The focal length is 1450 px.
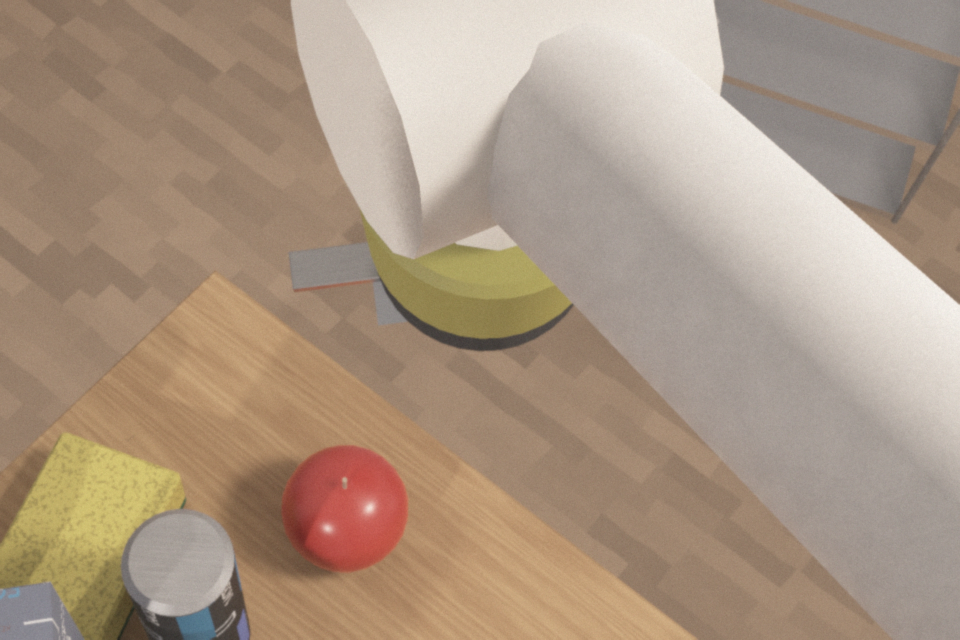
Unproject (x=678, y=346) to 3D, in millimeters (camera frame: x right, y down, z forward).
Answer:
(33, 4, 243)

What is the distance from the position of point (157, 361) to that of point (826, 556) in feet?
2.279

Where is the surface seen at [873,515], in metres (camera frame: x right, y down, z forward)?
(0.060, 0.030, 0.221)

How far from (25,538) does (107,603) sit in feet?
0.195

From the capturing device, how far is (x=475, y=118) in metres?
0.263

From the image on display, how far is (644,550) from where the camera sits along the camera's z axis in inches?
66.51

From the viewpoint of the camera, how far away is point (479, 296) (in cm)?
36.0

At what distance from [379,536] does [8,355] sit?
109.0cm

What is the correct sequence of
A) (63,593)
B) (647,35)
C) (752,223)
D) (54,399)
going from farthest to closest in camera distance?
(54,399)
(63,593)
(647,35)
(752,223)

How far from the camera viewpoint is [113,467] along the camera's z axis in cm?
80.6

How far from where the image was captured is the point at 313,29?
0.946 ft

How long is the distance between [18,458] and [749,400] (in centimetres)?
68.9

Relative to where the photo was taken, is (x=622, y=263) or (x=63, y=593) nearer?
(x=622, y=263)

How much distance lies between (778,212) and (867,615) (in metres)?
1.529

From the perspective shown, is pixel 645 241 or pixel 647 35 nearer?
pixel 645 241

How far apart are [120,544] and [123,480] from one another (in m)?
0.037

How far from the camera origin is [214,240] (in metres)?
1.842

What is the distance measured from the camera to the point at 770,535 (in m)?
1.710

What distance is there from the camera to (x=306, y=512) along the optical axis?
30.77 inches

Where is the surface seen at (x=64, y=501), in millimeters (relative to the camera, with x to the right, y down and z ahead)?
(-228, 100, 795)

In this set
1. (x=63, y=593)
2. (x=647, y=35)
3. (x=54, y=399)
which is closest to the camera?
(x=647, y=35)

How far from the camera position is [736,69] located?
182.0cm
